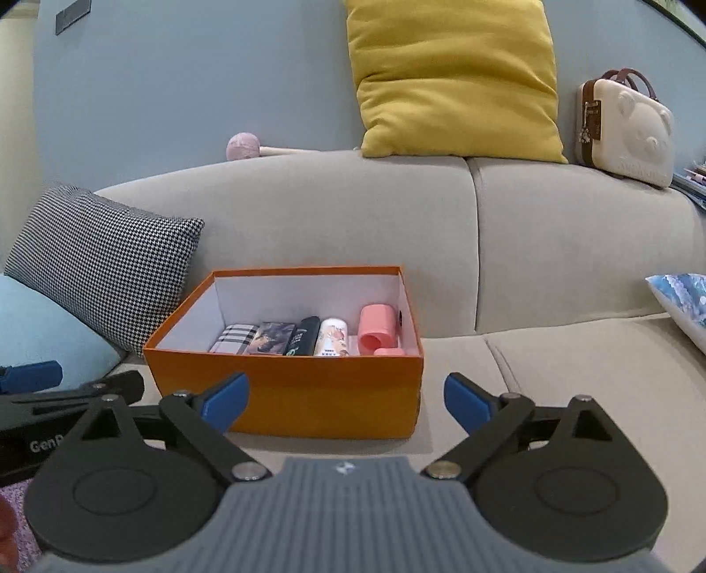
(1) I need the actual distance from the spot at pixel x=515, y=90 to the spot at pixel x=546, y=358, not the on-screen one.
a. 194.6 cm
b. 121.5 cm
c. 75.9 cm
d. 47.4 cm
Solution: d
(2) Using depth, how far is the spot at pixel x=584, y=224 from the spot at pixel x=131, y=81?
a. 107.8 cm
b. 50.3 cm
Solution: a
(3) please estimate depth for the spot at pixel x=131, y=81
a. 18.0 cm
b. 56.5 cm
c. 10.2 cm
d. 31.9 cm
Solution: b
(4) What is the distance between the camera and the spot at pixel x=519, y=102?
a. 46.5 cm
b. 68.8 cm
c. 101.9 cm
d. 150.9 cm
Solution: a
(5) Compute the depth of the spot at pixel x=515, y=90 in camera coordinates.
a. 22.8 cm
b. 45.8 cm
c. 92.0 cm
Solution: b
(6) Calculate the distance from the spot at pixel x=498, y=57 to the spot at pixel x=519, y=102.
a. 9.3 cm
b. 5.8 cm
c. 15.0 cm
Solution: a
(7) depth check: the spot at pixel x=402, y=401 vs the spot at pixel x=584, y=224, which is farther
a. the spot at pixel x=402, y=401
b. the spot at pixel x=584, y=224
Solution: b
(8) Distance of the spot at pixel x=498, y=57 from the lens?
a. 93.4 cm
b. 63.1 cm
c. 138.3 cm
d. 42.6 cm
Solution: d
